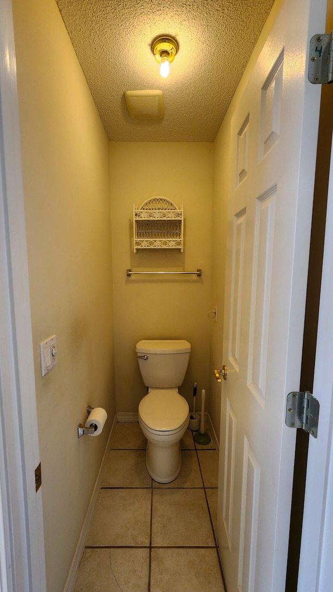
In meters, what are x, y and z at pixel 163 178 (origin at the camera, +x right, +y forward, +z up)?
(-0.03, 2.03, 1.01)

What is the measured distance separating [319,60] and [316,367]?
647mm

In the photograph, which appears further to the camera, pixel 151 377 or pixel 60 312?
pixel 151 377

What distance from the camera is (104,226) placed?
182cm

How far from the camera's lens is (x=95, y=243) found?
1534 millimetres

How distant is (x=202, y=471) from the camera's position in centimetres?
168

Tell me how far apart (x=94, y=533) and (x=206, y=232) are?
214 centimetres

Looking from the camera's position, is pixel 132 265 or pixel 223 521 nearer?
pixel 223 521

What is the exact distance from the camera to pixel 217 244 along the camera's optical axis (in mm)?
1896

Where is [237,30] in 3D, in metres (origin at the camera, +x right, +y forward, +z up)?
(0.32, 1.07, 1.20)

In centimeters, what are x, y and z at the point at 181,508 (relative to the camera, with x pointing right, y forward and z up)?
(9, 142, -128)

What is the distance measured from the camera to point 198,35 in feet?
3.58

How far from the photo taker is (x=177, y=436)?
1.50 m

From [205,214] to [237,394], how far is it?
5.20 ft

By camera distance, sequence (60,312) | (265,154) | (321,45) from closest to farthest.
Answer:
(321,45)
(265,154)
(60,312)

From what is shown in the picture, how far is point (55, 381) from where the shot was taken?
0.92 m

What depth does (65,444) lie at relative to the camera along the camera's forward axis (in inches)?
39.6

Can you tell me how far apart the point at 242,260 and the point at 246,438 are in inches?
25.3

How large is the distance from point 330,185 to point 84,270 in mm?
1137

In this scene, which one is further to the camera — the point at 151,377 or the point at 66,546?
the point at 151,377

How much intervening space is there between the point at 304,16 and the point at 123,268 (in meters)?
1.78

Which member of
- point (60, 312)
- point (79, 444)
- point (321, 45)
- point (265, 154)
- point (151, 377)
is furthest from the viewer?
point (151, 377)

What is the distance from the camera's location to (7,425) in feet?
1.54
